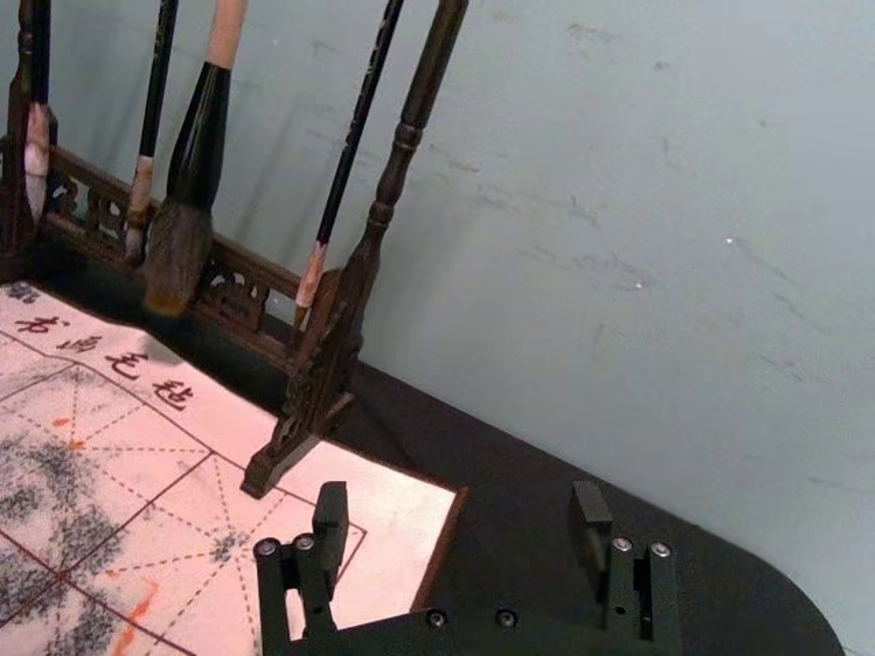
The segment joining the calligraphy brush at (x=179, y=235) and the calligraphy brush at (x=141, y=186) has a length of 4.8 centimetres.
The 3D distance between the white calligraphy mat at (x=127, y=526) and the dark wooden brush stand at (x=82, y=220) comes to 25.9 centimetres.
